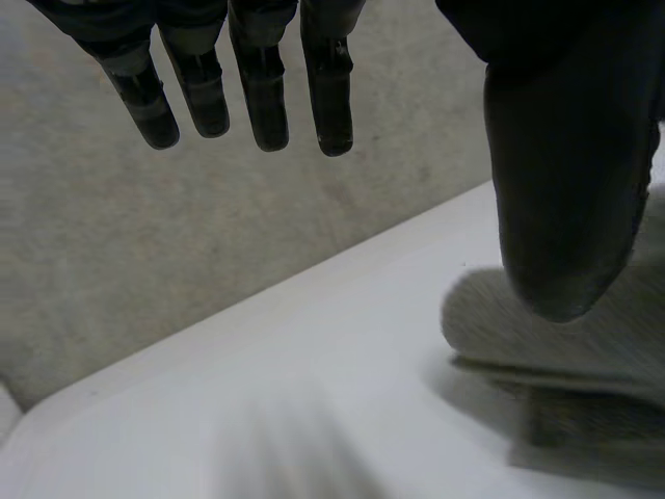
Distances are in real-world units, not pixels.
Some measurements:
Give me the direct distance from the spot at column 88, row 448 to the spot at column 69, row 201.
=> 35.7 cm
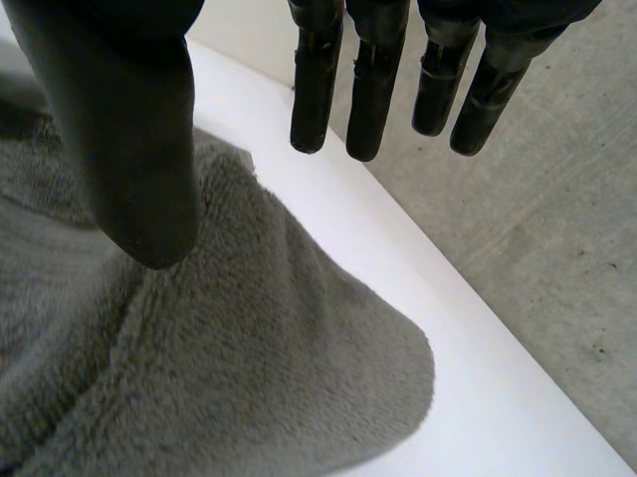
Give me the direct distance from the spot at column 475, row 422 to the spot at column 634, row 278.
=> 34.2 cm
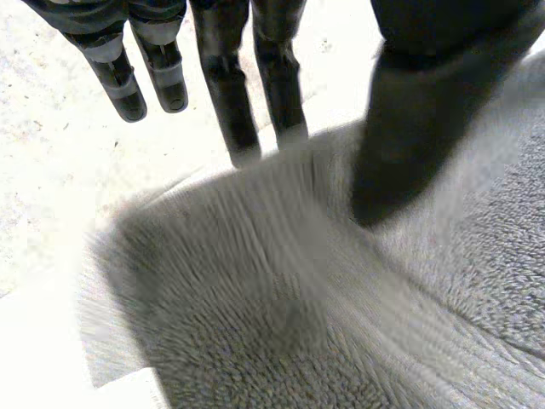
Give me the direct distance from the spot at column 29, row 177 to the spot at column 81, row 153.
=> 7.2 cm
